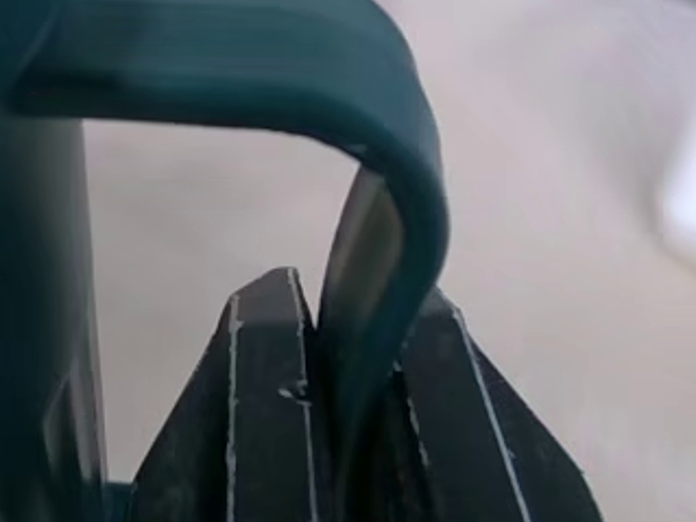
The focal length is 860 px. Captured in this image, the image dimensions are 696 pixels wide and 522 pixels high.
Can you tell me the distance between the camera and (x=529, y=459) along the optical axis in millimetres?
68

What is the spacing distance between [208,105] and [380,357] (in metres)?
0.024

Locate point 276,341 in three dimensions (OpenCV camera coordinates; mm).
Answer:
(-6, 7, 73)

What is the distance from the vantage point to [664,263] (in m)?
0.242

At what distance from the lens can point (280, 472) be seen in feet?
0.206

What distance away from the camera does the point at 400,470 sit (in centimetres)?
6.7

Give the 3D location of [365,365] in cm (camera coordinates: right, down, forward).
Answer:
(0.1, 0.8, 6.9)

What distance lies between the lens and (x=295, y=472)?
6.3 cm

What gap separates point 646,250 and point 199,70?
0.678 ft

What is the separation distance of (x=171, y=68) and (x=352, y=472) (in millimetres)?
37

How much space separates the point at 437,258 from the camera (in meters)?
0.062

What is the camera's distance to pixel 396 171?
59 mm

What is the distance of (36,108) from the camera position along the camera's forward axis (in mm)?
59

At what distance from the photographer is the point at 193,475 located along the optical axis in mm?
64

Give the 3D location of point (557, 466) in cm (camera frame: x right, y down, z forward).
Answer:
(1.5, 1.5, 6.8)
